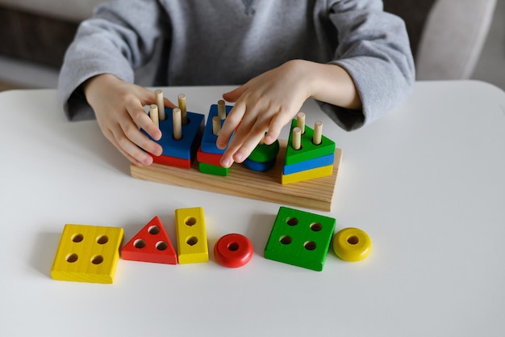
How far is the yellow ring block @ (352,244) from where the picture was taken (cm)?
81.4 centimeters
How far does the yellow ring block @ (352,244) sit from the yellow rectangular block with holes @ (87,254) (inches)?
9.3 inches
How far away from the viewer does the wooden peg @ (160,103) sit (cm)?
90.2 centimeters
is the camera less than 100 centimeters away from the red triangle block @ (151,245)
Yes
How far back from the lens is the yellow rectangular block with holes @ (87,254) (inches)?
31.9 inches
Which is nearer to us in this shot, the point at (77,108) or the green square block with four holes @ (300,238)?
The green square block with four holes @ (300,238)
